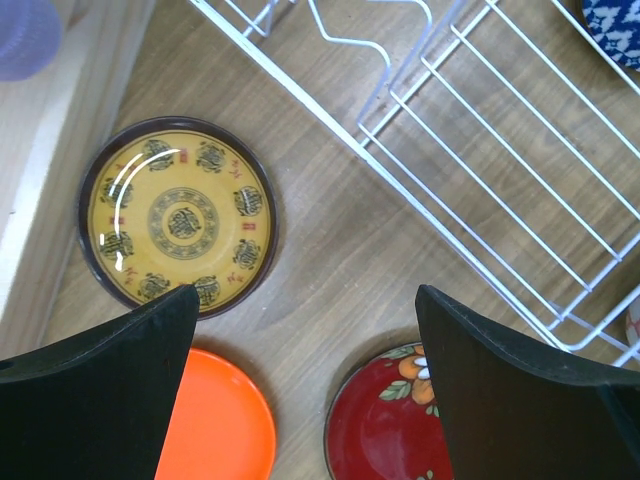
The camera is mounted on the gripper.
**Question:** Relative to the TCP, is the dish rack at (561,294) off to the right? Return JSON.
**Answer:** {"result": true}

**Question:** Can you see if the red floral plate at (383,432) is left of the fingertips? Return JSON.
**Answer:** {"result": false}

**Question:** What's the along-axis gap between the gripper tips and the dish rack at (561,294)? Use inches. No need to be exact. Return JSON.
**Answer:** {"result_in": 3}

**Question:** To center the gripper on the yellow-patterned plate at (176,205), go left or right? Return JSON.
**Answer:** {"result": "left"}

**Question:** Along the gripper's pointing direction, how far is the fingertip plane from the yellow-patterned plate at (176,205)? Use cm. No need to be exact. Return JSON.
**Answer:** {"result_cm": 13}

